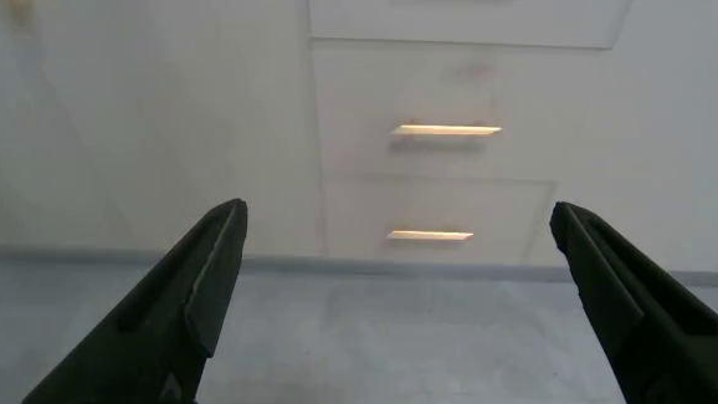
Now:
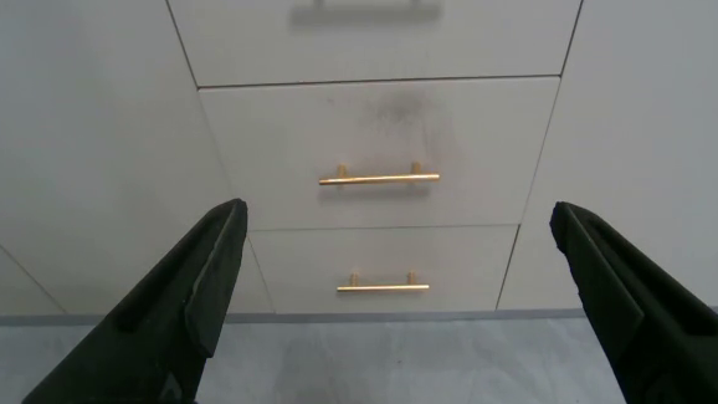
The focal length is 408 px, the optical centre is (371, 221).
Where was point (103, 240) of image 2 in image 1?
[193, 176]
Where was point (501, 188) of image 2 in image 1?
[543, 146]
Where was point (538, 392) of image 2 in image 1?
[556, 336]
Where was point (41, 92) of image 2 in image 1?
[182, 34]
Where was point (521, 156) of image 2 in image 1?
[563, 117]
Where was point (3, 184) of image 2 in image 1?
[122, 117]
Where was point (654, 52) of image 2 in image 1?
[680, 34]
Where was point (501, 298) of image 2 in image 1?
[529, 254]
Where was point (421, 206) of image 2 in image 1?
[474, 160]
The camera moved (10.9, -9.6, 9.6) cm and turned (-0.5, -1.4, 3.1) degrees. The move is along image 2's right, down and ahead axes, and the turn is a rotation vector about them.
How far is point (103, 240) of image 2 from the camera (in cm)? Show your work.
In image 1: (193, 176)
Lens distortion: small
Corrected for the turn = (193, 176) rotated by (0.5, 1.4, -3.1) degrees = (202, 182)
Parallax in x = 202 - 103 = 99 px
Pixels from centre = 202 - 371 = -169 px
Depth = (focal length * move right - pixels from centre * move ahead) / parallax = (408 * 10.9 - (-169) * 9.6) / 99 = (4447.2 - (-1622.4)) / 99 = 6069.6 / 99 = 61.3 cm
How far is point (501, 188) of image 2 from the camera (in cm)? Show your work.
In image 1: (543, 146)
Lens distortion: small
Corrected for the turn = (543, 146) rotated by (0.5, 1.4, -3.1) degrees = (551, 132)
Parallax in y = 132 - 188 = -56 px
Pixels from centre = 132 - 221 = -89 px
Depth = (focal length * move down - pixels from centre * move ahead) / parallax = (408 * (-9.6) - (-89) * 9.6) / (-56) = (-3916.8 - (-854.4)) / (-56) = -3062.4 / (-56) = 54.7 cm
